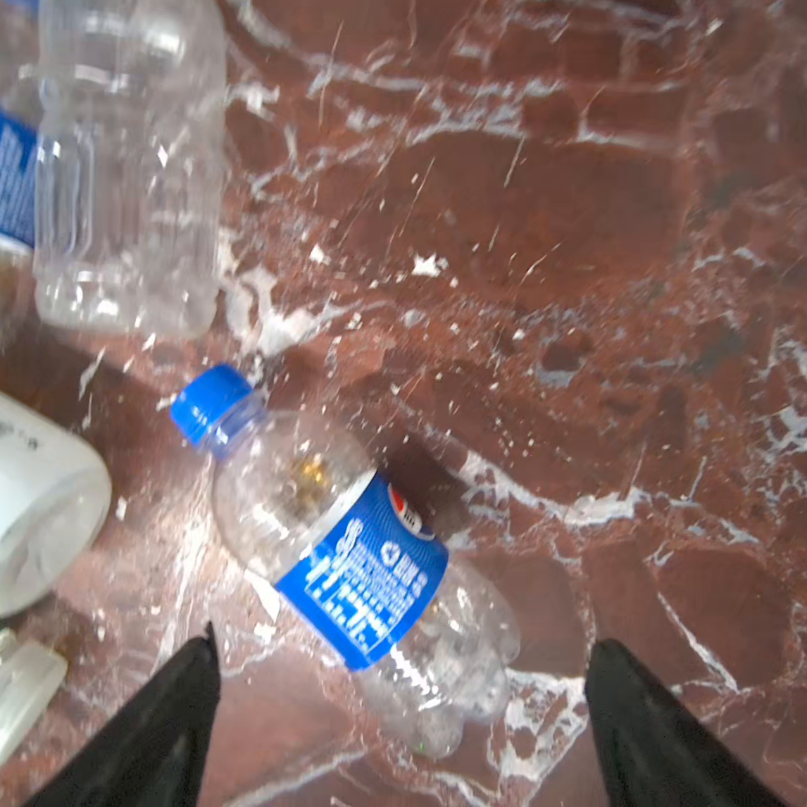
> In image pixels, stepping by dx = x of the blue-capped bottle @ x=317, y=527 minus x of the white cap @ x=13, y=699 moves you which way, right or left?
right
> Which side of the blue-capped bottle @ x=317, y=527 needs a block so the white cap @ x=13, y=699 can't slide sideways into it, left or right, from the camera's view?
left
> A tally swapped the sizes of the two items. Which item, the white cap @ x=13, y=699 or the blue-capped bottle @ x=317, y=527, did it record as the small one?
the blue-capped bottle
> Suppose a life-size photo of the blue-capped bottle @ x=317, y=527 is scaled to the real-world size of the white cap @ x=13, y=699. Does it get reduced?
yes
